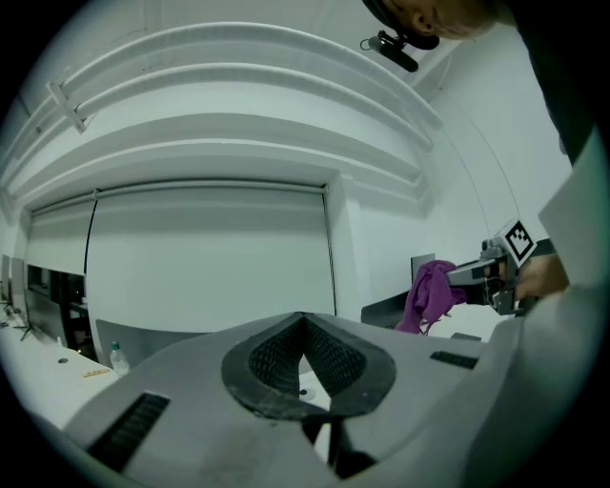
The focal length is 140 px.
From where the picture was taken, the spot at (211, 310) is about 64.0 cm away.
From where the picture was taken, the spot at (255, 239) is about 79.5 cm away.
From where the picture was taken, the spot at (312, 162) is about 77.6 cm away.
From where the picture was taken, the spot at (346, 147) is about 88.0 cm away.
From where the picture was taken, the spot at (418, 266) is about 57.9 cm away.
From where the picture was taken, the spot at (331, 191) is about 94.5 cm away.
